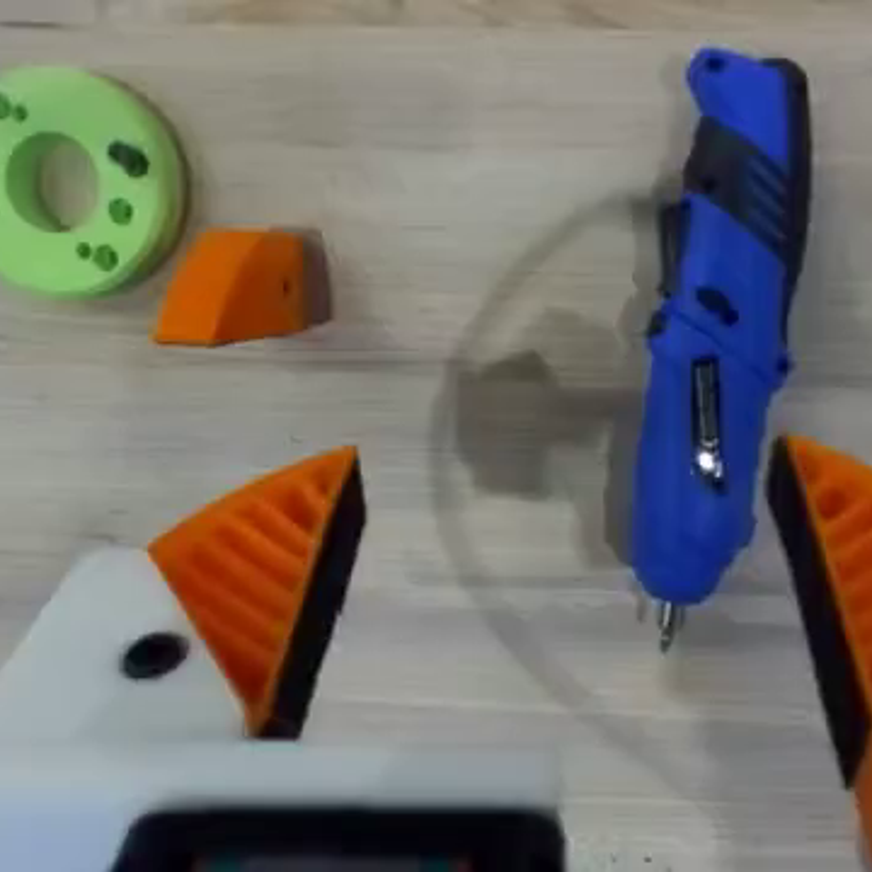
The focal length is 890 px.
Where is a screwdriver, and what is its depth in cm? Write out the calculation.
Position in the image: (715, 352)
Endpoints: (685, 606), (753, 58)
Span in the image = √((753 - 685)² + (606 - 58)²) = 552 px
True span ≈ 20.1 cm
Depth = focal length · true span / span in the image = 890 · 20.1 / 552 = 32.4 cm
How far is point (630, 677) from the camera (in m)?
0.383
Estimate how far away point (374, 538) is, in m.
0.379
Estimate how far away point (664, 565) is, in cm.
33.2
